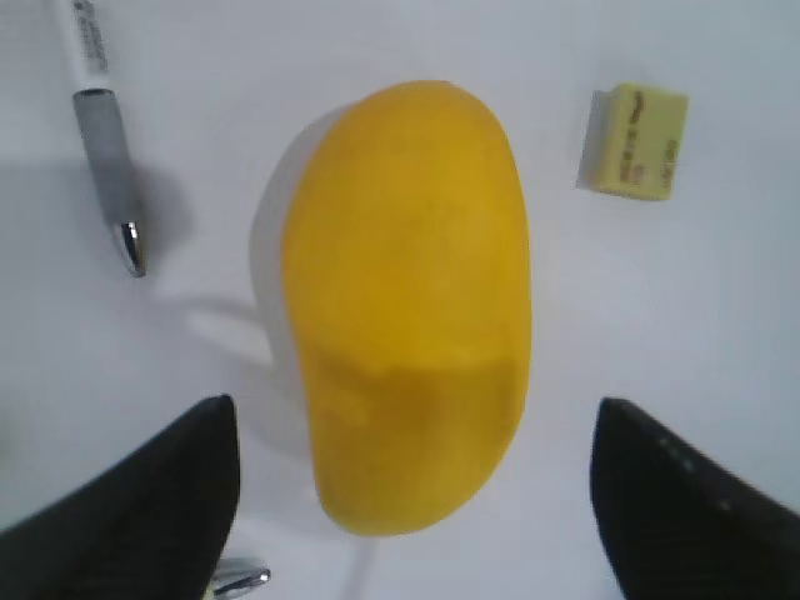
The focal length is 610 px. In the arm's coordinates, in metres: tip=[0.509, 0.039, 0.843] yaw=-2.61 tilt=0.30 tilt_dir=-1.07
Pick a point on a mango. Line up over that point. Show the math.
Mango: pixel (406, 299)
Spot straight below the gripper: (411, 421)
Gap right in the picture ≈ -0.002 m
Gap up in the picture ≈ 0.029 m
Picture right, in the arm's axes = (cos(yaw), sin(yaw)) = (cos(-2.61), sin(-2.61)) = (-0.862, -0.507)
Picture up, in the arm's axes = (-sin(yaw), cos(yaw)) = (0.507, -0.862)
Move = gap right × picture right + gap up × picture up = -0.002 × (-0.862, -0.507) + 0.029 × (0.507, -0.862) = (0.016, -0.024) m
Target = tip + move = (0.509, 0.039) + (0.016, -0.024) = (0.525, 0.015) m
Length of the move = √(0.016² + (-0.024)²) = 0.029 m
Already lined up (within 0.02 m)? 0.029 ≥ 0.02, so no
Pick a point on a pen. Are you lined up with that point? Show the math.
Pen: pixel (103, 136)
Spot straight below the gripper: (411, 421)
Gap right in the picture ≈ -0.088 m
Gap up in the picture ≈ 0.071 m
Picture right, in the arm's axes = (cos(yaw), sin(yaw)) = (cos(-2.61), sin(-2.61)) = (-0.862, -0.507)
Picture up, in the arm's axes = (-sin(yaw), cos(yaw)) = (0.507, -0.862)
Move = gap right × picture right + gap up × picture up = -0.088 × (-0.862, -0.507) + 0.071 × (0.507, -0.862) = (0.112, -0.017) m
Target = tip + move = (0.509, 0.039) + (0.112, -0.017) = (0.621, 0.022) m
Length of the move = √(0.112² + (-0.017)²) = 0.113 m
Lined up (within 0.02 m)? 0.113 ≥ 0.02, so no
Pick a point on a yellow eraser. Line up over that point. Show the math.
Yellow eraser: pixel (636, 140)
Spot straight below the gripper: (411, 421)
Gap right in the picture ≈ 0.067 m
Gap up in the picture ≈ 0.072 m
Picture right, in the arm's axes = (cos(yaw), sin(yaw)) = (cos(-2.61), sin(-2.61)) = (-0.862, -0.507)
Picture up, in the arm's axes = (-sin(yaw), cos(yaw)) = (0.507, -0.862)
Move = gap right × picture right + gap up × picture up = 0.067 × (-0.862, -0.507) + 0.072 × (0.507, -0.862) = (-0.021, -0.096) m
Target = tip + move = (0.509, 0.039) + (-0.021, -0.096) = (0.488, -0.057) m
Length of the move = √((-0.021)² + (-0.096)²) = 0.098 m
Already lined up (within 0.02 m)? 0.098 ≥ 0.02, so no
